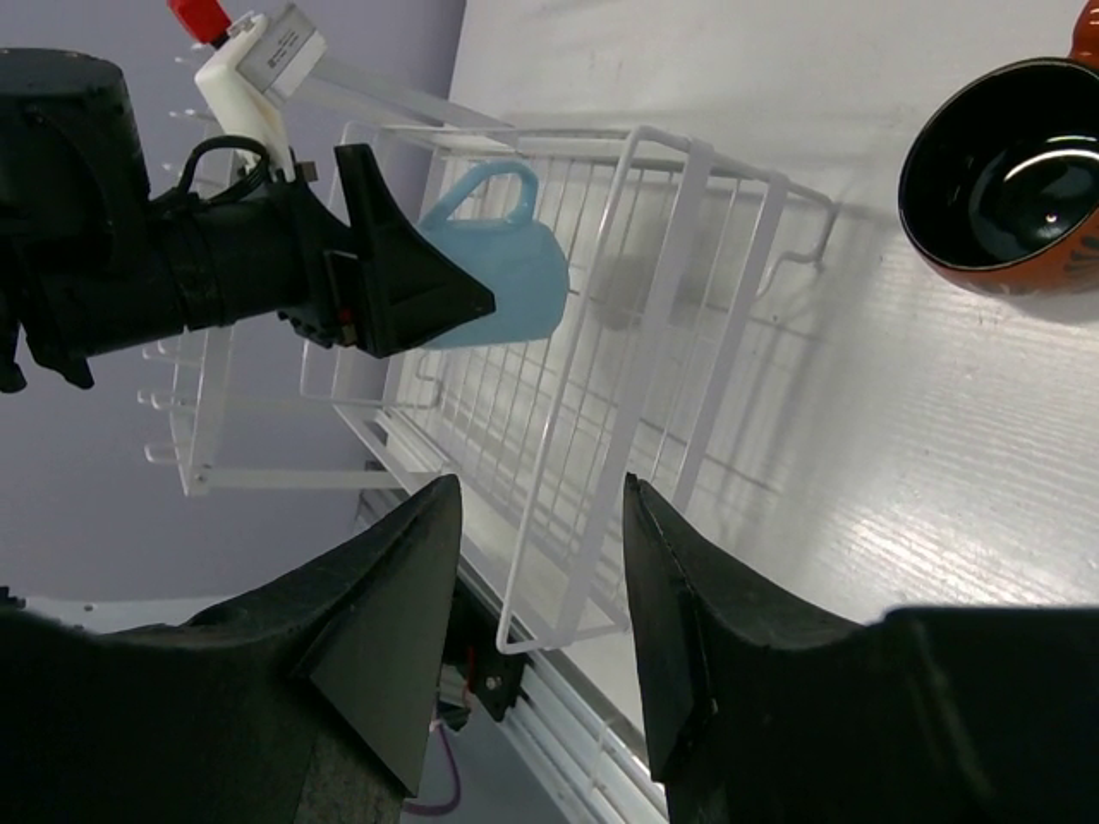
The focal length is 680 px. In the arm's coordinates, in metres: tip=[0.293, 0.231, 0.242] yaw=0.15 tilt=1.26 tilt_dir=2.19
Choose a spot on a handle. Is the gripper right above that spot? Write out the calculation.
Handle: pixel (517, 213)
Where the gripper would land: (999, 498)
Offset right in the image ~ -0.214 m
Offset up in the image ~ 0.175 m
Image right, in the arm's axes = (cos(yaw), sin(yaw)) = (cos(0.15), sin(0.15)) = (0.989, 0.149)
Image up, in the arm's axes = (-sin(yaw), cos(yaw)) = (-0.149, 0.989)
Move = offset right * image right + offset up * image up = -0.214 * (0.989, 0.149) + 0.175 * (-0.149, 0.989) = (-0.238, 0.141) m
Target = tip + move = (0.293, 0.231) + (-0.238, 0.141) = (0.055, 0.372) m
Distance to move = sqrt((-0.238)**2 + 0.141**2) = 0.277 m
Lined up (within 0.02 m)? 0.277 >= 0.02, so no
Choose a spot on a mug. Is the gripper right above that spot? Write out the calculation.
Mug: pixel (512, 253)
Where the gripper would land: (999, 498)
Offset right in the image ~ -0.209 m
Offset up in the image ~ 0.146 m
Image right, in the arm's axes = (cos(yaw), sin(yaw)) = (cos(0.15), sin(0.15)) = (0.989, 0.149)
Image up, in the arm's axes = (-sin(yaw), cos(yaw)) = (-0.149, 0.989)
Move = offset right * image right + offset up * image up = -0.209 * (0.989, 0.149) + 0.146 * (-0.149, 0.989) = (-0.228, 0.113) m
Target = tip + move = (0.293, 0.231) + (-0.228, 0.113) = (0.065, 0.344) m
Distance to move = sqrt((-0.228)**2 + 0.113**2) = 0.254 m
Lined up (within 0.02 m)? 0.254 >= 0.02, so no
